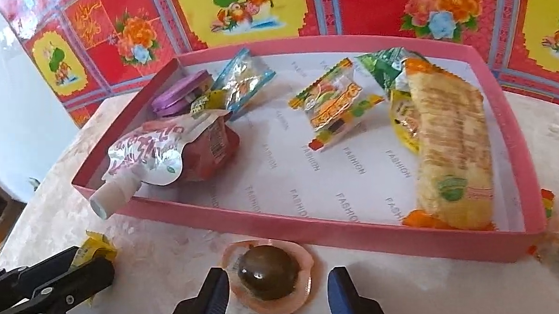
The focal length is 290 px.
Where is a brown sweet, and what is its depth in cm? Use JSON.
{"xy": [268, 270], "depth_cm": 12.5}
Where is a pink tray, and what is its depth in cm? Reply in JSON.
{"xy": [503, 246], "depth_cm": 9.8}
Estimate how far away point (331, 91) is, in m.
0.17
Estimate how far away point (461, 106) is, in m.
0.12
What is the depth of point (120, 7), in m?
0.21
